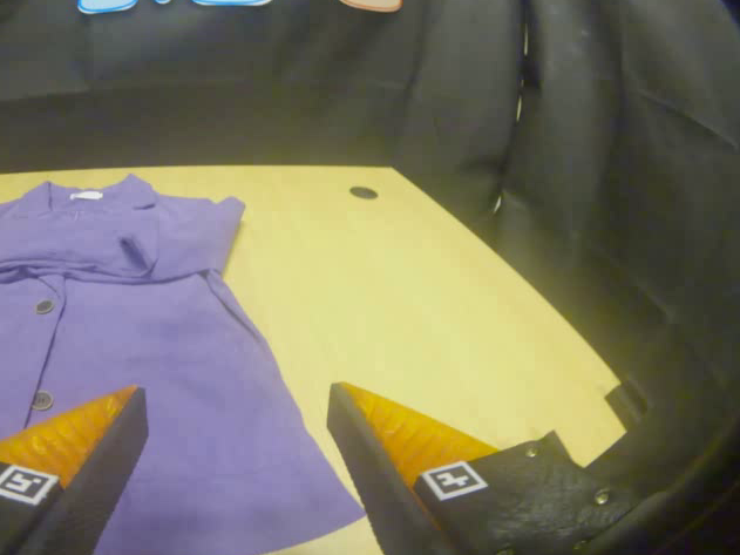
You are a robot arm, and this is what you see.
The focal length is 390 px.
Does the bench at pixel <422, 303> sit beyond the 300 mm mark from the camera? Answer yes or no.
yes
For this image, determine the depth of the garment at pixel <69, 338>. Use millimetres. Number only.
241
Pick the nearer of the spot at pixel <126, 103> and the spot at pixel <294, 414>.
spot at pixel <294, 414>
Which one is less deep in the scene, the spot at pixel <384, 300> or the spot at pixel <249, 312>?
spot at pixel <249, 312>
